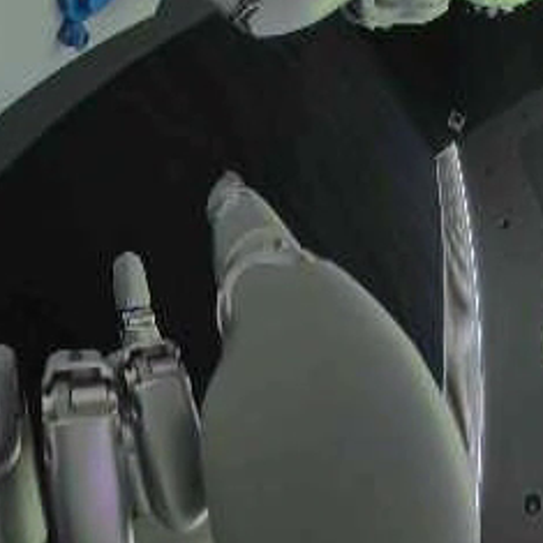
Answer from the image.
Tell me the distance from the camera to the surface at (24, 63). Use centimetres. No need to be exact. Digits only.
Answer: 17
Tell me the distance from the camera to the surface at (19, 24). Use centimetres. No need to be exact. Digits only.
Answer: 14
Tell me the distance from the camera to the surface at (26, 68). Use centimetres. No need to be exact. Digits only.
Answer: 18
